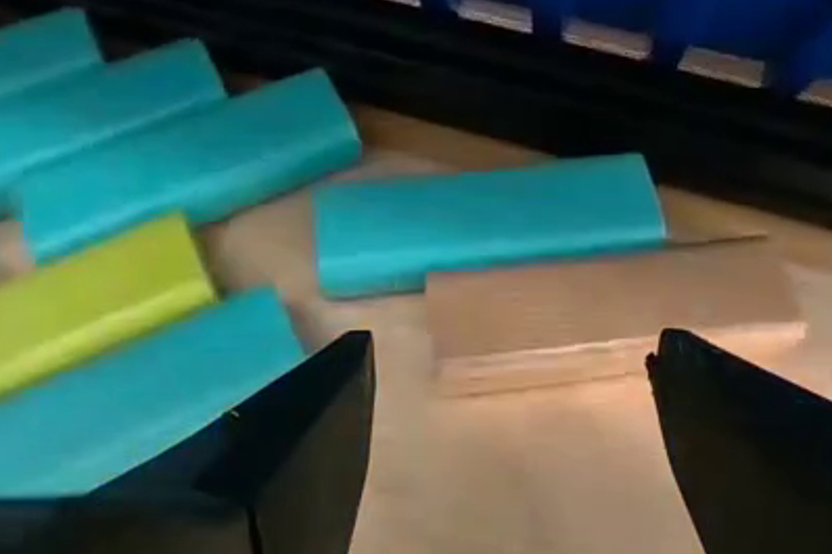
1. Going 9 cm along the direction the fingers point: short of the teal block at (486, 222) still?
(A) No
(B) Yes
A
2. Is the lime block at (9, 341) beyond where the jaws end up after a 2.9 cm advance along their pointing direction?
(A) Yes
(B) No
B
3. What is the up/down distance the TCP must travel in the tool frame to align with the teal block at (486, 222)?
Up: 1.1 cm.
4. Is the separation between the tan block at (611, 325) and the tool tip below 1.2 cm?
(A) Yes
(B) No
B
5. Which way must you shift to be aligned with the lime block at (9, 341): left or right?
(A) left
(B) right
A
